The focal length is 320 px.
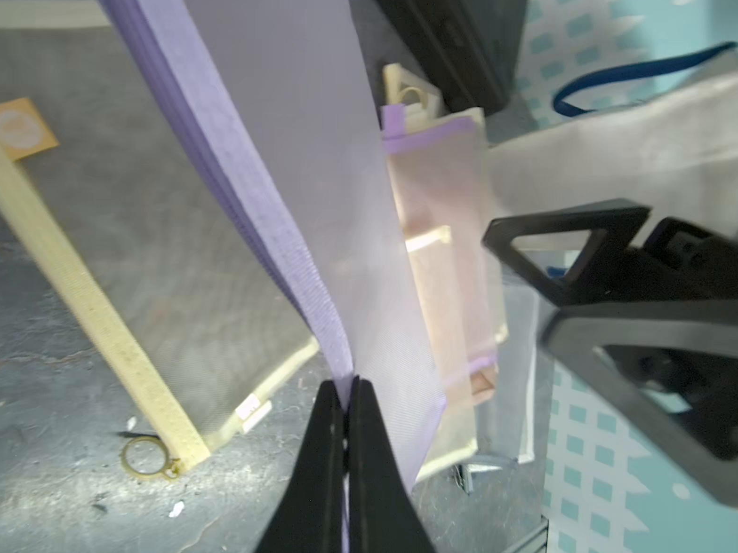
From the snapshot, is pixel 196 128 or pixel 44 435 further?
pixel 44 435

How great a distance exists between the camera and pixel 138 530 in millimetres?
168

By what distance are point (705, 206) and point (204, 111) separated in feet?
1.385

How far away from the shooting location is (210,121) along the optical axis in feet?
0.189

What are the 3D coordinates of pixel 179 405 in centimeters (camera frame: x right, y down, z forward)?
(-11.4, 7.2, 18.1)

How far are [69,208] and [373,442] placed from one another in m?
0.176

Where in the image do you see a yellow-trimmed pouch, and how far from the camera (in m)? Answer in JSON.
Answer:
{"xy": [106, 238], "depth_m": 0.152}

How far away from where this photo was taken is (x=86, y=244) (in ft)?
0.481

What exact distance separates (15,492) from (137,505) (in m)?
0.055

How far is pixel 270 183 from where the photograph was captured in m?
0.067

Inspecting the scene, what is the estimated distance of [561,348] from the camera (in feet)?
0.372

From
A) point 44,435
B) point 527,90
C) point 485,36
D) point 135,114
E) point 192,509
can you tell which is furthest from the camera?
point 527,90

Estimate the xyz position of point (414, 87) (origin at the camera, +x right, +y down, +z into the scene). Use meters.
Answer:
(0.043, -0.172, 0.306)

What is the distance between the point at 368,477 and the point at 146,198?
0.178 metres

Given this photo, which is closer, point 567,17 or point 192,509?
point 192,509

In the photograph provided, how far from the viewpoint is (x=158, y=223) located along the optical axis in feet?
0.555

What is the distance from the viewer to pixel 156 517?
0.572 ft

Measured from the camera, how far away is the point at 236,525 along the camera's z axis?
21.0 cm
